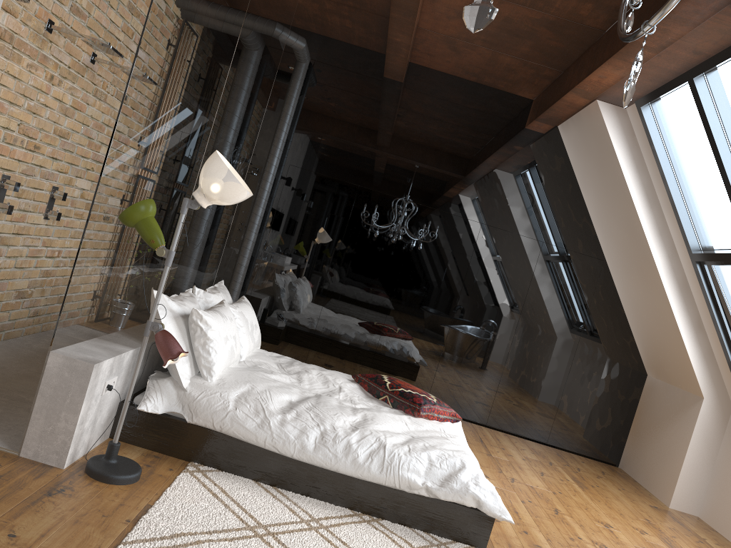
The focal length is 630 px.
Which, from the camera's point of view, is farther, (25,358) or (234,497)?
(25,358)

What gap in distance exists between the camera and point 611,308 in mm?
6549

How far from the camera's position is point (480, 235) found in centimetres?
653

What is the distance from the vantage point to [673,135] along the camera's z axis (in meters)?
4.96

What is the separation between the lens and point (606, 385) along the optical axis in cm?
657

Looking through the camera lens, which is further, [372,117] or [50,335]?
[372,117]

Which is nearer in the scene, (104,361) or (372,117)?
(104,361)

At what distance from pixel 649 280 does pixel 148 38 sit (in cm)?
467

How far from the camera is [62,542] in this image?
2.29m

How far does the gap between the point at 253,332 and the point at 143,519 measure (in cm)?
204

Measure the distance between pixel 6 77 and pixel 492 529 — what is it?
3709mm

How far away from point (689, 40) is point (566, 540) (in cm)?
319

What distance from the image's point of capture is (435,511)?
336 centimetres

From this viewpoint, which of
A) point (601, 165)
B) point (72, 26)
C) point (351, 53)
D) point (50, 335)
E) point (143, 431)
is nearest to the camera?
point (143, 431)

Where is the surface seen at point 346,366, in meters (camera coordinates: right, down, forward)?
(-0.20, 0.96, 6.56)

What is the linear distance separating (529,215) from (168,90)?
167 inches

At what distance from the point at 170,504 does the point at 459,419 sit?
2174mm

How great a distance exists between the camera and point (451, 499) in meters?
3.29

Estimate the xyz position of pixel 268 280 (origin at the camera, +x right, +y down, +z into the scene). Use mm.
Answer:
(-1007, 63, 6540)

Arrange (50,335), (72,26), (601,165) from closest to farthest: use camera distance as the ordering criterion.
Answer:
(72,26) < (50,335) < (601,165)

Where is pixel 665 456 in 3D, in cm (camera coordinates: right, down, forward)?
(274, 167, 579)

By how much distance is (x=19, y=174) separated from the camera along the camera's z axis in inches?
160

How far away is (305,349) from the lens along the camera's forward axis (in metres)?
6.56
